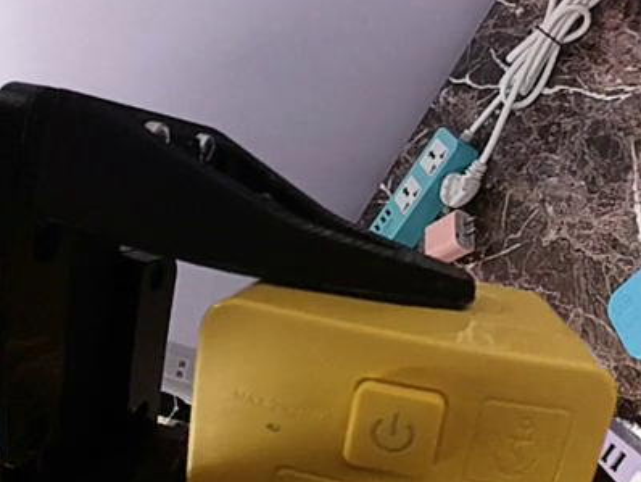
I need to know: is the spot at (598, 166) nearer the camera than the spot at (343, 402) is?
no
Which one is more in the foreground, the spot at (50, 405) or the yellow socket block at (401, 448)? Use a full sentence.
In the depth comparison of the spot at (50, 405) and the yellow socket block at (401, 448), the closer one is the yellow socket block at (401, 448).
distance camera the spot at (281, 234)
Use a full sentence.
From the lens, the spot at (281, 234) is about 85 mm away.
